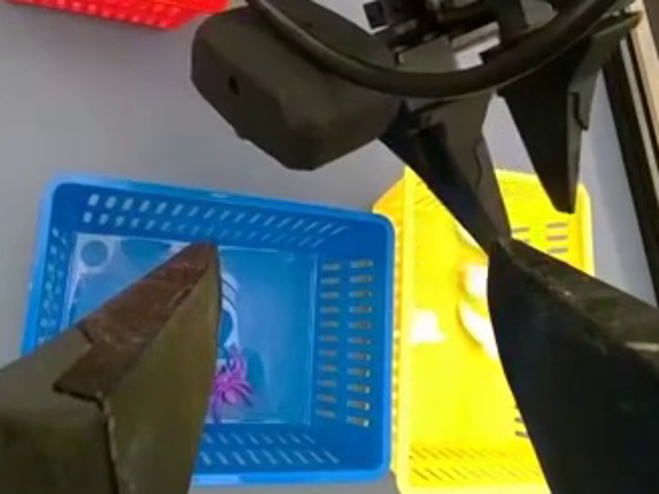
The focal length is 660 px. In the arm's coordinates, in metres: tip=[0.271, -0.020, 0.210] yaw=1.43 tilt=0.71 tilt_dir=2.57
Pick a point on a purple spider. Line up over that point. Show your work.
Purple spider: at (234, 392)
Where the gripper would land: (157, 327)
Error right in the picture ≈ 0.037 m
Error up in the picture ≈ -0.029 m
Picture right, in the arm's axes = (cos(yaw), sin(yaw)) = (cos(1.43), sin(1.43)) = (0.140, 0.990)
Picture up, in the arm's axes = (-sin(yaw), cos(yaw)) = (-0.990, 0.140)
Move = error right * picture right + error up * picture up = 0.037 * (0.140, 0.990) + (-0.029) * (-0.990, 0.140) = (0.034, 0.033) m
Target = tip + move = (0.271, -0.020) + (0.034, 0.033) = (0.305, 0.013) m
Length of the move = sqrt(0.034^2 + 0.033^2) = 0.047 m
Lined up already (within 0.02 m)? 0.047 >= 0.02, so no
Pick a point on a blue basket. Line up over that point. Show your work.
Blue basket: at (305, 331)
Where the gripper would land: (157, 327)
Error right in the picture ≈ 0.075 m
Error up in the picture ≈ -0.001 m
Picture right, in the arm's axes = (cos(yaw), sin(yaw)) = (cos(1.43), sin(1.43)) = (0.140, 0.990)
Picture up, in the arm's axes = (-sin(yaw), cos(yaw)) = (-0.990, 0.140)
Move = error right * picture right + error up * picture up = 0.075 * (0.140, 0.990) + (-0.001) * (-0.990, 0.140) = (0.011, 0.074) m
Target = tip + move = (0.271, -0.020) + (0.011, 0.074) = (0.282, 0.054) m
Length of the move = sqrt(0.011^2 + 0.074^2) = 0.075 m
Lined up already (within 0.02 m)? 0.075 >= 0.02, so no
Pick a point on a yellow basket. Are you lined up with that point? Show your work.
Yellow basket: at (462, 452)
Where the gripper would land: (157, 327)
Error right in the picture ≈ 0.160 m
Error up in the picture ≈ -0.061 m
Picture right, in the arm's axes = (cos(yaw), sin(yaw)) = (cos(1.43), sin(1.43)) = (0.140, 0.990)
Picture up, in the arm's axes = (-sin(yaw), cos(yaw)) = (-0.990, 0.140)
Move = error right * picture right + error up * picture up = 0.160 * (0.140, 0.990) + (-0.061) * (-0.990, 0.140) = (0.083, 0.150) m
Target = tip + move = (0.271, -0.020) + (0.083, 0.150) = (0.354, 0.130) m
Length of the move = sqrt(0.083^2 + 0.150^2) = 0.171 m
Lined up (within 0.02 m)? 0.171 >= 0.02, so no
